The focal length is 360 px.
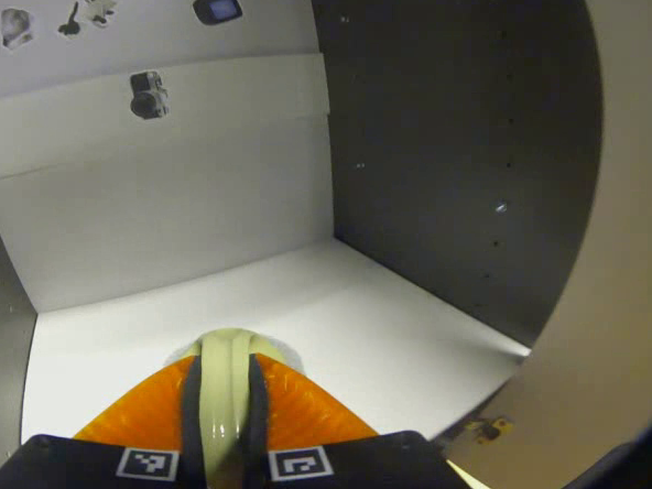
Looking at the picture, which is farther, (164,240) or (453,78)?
(164,240)

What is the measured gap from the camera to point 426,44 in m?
0.218

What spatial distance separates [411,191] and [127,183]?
0.252 meters

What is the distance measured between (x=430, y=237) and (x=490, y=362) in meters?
0.132

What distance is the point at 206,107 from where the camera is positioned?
0.280 meters

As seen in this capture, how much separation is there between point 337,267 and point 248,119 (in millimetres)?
193

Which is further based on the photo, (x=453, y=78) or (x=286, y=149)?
(x=286, y=149)

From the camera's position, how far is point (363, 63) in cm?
28.1

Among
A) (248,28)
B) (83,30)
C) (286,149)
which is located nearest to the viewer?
(83,30)

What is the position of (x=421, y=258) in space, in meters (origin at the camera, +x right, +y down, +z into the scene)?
(0.089, 0.016, 0.319)

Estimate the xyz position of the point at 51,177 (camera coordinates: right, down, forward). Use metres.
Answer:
(-0.227, -0.058, 0.224)

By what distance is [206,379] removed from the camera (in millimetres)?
120

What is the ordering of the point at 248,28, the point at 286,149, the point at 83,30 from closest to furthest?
the point at 83,30 → the point at 248,28 → the point at 286,149

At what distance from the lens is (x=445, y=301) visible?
0.308 metres

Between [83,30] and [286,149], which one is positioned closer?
[83,30]

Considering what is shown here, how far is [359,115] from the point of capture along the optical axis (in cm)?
31.7

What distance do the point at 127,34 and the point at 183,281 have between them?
0.284m

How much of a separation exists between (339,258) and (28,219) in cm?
31.9

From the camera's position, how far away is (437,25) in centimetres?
20.2

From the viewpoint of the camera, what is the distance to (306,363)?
250mm

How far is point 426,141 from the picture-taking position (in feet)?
0.871

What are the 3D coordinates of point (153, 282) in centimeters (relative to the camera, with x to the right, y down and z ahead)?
(-17.2, 4.9, 32.6)

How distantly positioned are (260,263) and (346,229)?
10.7cm
